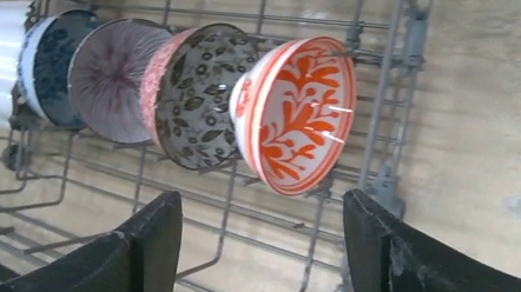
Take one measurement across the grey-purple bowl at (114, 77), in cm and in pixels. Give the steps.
Actual size ≈ 10.7 cm
Edge pixels: (103, 137), (127, 19)
Size in pixels = √((127 - 103)² + (137 - 19)²) = 120 px
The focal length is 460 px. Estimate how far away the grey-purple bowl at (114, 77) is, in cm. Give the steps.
Distance from the camera = focal length × actual size / size in pixels = 460 × 10.7 / 120 = 41.0 cm
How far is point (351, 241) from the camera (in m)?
0.135
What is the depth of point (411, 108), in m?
0.389
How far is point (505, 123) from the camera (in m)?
0.357
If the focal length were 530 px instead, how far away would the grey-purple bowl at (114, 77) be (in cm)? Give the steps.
Distance from the camera = focal length × actual size / size in pixels = 530 × 10.7 / 120 = 47.3 cm
